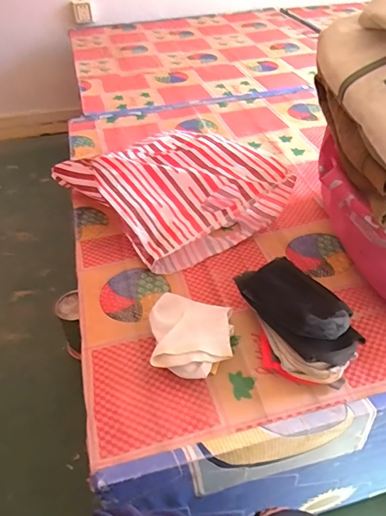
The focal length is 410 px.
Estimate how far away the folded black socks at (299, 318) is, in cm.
53.4
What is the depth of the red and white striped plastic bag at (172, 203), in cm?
78.4
